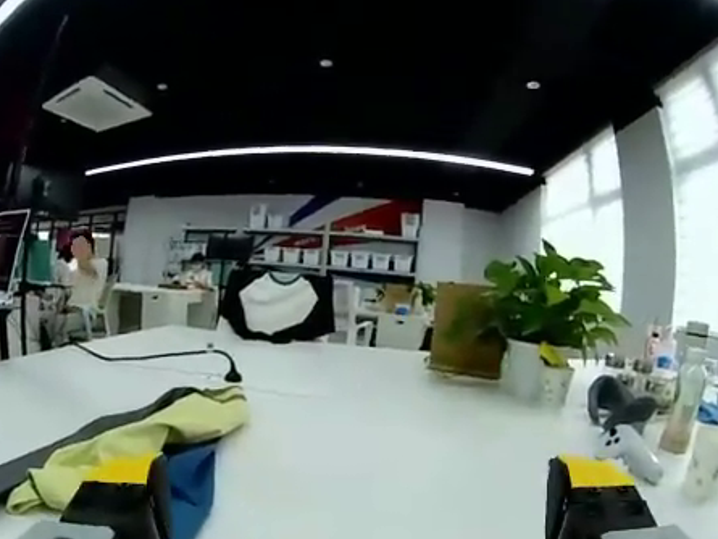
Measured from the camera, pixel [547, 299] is 62 cm away.
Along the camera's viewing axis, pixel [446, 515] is 26 cm out.
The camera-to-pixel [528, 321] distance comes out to 67 cm.
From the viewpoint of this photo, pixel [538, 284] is 69 cm away.
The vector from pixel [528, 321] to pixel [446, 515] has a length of 51 cm.
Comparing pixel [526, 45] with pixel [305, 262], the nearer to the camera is pixel [526, 45].
